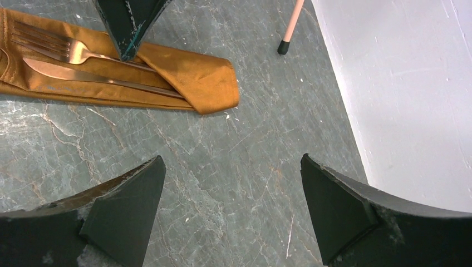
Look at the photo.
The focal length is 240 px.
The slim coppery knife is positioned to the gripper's left.
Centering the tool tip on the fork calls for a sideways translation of 16.8 centimeters left.
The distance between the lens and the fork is 24.3 centimeters.
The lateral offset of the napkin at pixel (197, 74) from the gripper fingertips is 4.8 centimeters left.
